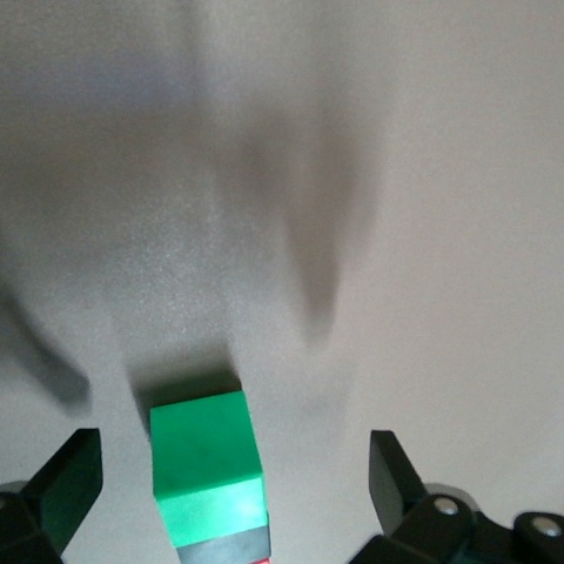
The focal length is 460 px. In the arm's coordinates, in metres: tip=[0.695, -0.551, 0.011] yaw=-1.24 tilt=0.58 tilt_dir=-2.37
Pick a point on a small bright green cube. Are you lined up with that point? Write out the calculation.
Small bright green cube: pixel (208, 482)
Where the gripper would land: (236, 458)
Error right in the image ≈ -0.012 m
Error up in the image ≈ 0.020 m (measured parallel to the ground, though from here the point appears below the landing spot)
Image right, in the arm's axes = (cos(yaw), sin(yaw)) = (cos(-1.24), sin(-1.24)) = (0.325, -0.946)
Image up, in the arm's axes = (-sin(yaw), cos(yaw)) = (0.946, 0.325)
Move = error right · image right + error up · image up = -0.012 · (0.325, -0.946) + 0.020 · (0.946, 0.325) = (0.015, 0.018) m
New position = tip + move = (0.695, -0.551) + (0.015, 0.018) = (0.710, -0.533) m
Distance to move = √(0.015² + 0.018²) = 0.023 m
Lined up (within 0.02 m)? 0.023 ≥ 0.02, so no
